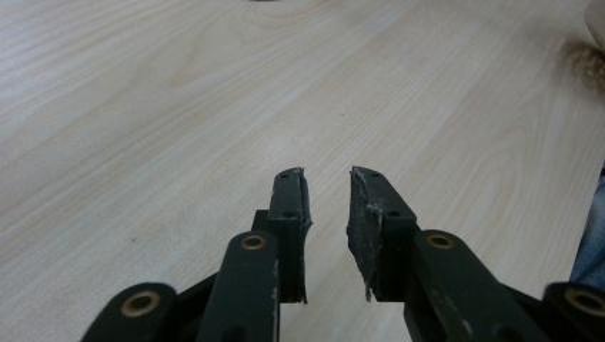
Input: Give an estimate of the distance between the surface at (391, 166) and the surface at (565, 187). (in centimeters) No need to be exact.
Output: 13 centimeters
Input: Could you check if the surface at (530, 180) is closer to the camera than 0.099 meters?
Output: No
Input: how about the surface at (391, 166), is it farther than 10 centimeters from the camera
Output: Yes
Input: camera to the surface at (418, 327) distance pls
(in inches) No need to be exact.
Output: 3 inches
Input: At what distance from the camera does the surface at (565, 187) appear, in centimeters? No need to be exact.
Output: 21 centimeters
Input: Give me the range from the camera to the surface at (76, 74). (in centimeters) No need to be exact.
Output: 16 centimeters
